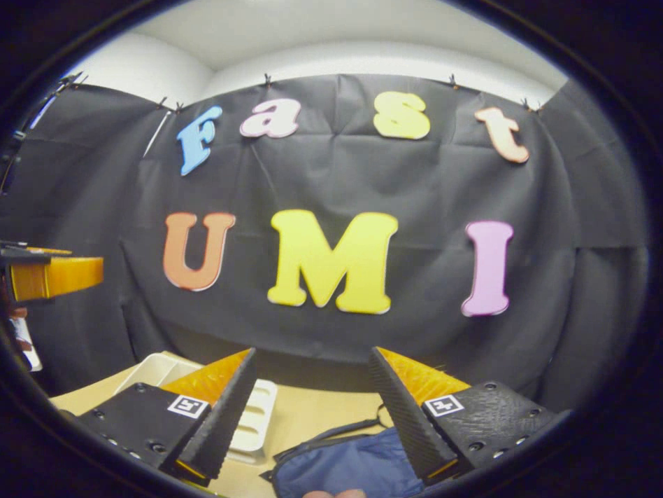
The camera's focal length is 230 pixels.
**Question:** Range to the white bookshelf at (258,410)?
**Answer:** 13.3 in

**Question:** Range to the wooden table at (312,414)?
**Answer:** 20.7 in

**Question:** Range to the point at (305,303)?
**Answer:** 25.3 in

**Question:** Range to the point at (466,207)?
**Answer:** 23.9 in

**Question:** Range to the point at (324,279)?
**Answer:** 25.3 in

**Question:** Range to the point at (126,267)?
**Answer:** 23.3 in

